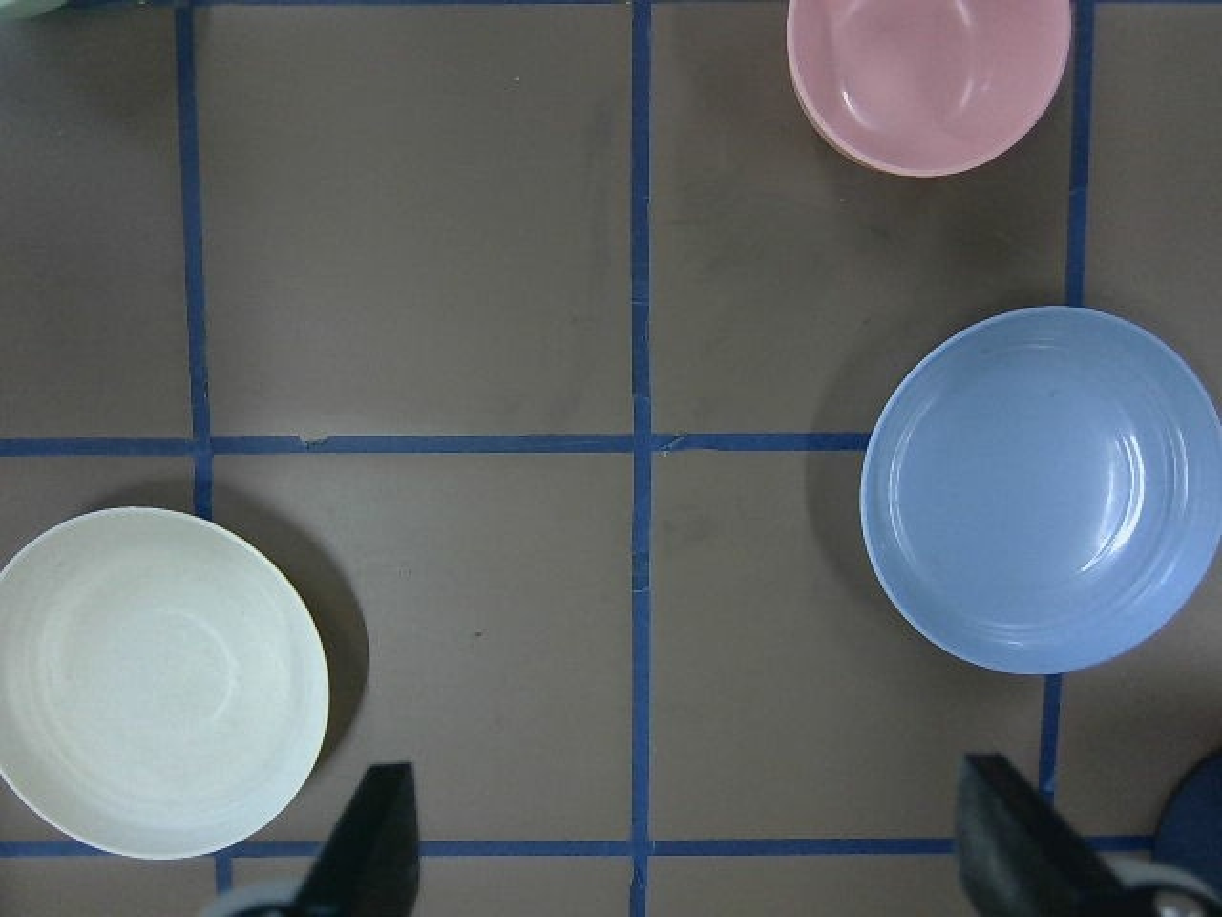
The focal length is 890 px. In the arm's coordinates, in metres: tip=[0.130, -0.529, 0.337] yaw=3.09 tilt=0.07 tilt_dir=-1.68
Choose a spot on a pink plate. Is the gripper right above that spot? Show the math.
Pink plate: pixel (919, 86)
Spot straight below the gripper: (636, 532)
Error right in the image ≈ 0.154 m
Error up in the image ≈ 0.238 m
Image right, in the arm's axes = (cos(yaw), sin(yaw)) = (cos(3.09), sin(3.09)) = (-0.999, 0.052)
Image up, in the arm's axes = (-sin(yaw), cos(yaw)) = (-0.052, -0.999)
Move = error right × image right + error up × image up = 0.154 × (-0.999, 0.052) + 0.238 × (-0.052, -0.999) = (-0.166, -0.230) m
Goal = tip + move = (0.130, -0.529) + (-0.166, -0.230) = (-0.036, -0.759) m
Length of the move = √((-0.166)² + (-0.230)²) = 0.284 m
Lined up (within 0.02 m)? 0.284 ≥ 0.02, so no
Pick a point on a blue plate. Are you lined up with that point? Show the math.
Blue plate: pixel (1041, 476)
Spot straight below the gripper: (636, 532)
Error right in the image ≈ 0.227 m
Error up in the image ≈ 0.029 m
Image right, in the arm's axes = (cos(yaw), sin(yaw)) = (cos(3.09), sin(3.09)) = (-0.999, 0.052)
Image up, in the arm's axes = (-sin(yaw), cos(yaw)) = (-0.052, -0.999)
Move = error right × image right + error up × image up = 0.227 × (-0.999, 0.052) + 0.029 × (-0.052, -0.999) = (-0.228, -0.017) m
Goal = tip + move = (0.130, -0.529) + (-0.228, -0.017) = (-0.098, -0.546) m
Length of the move = √((-0.228)² + (-0.017)²) = 0.229 m
Lined up (within 0.02 m)? 0.229 ≥ 0.02, so no
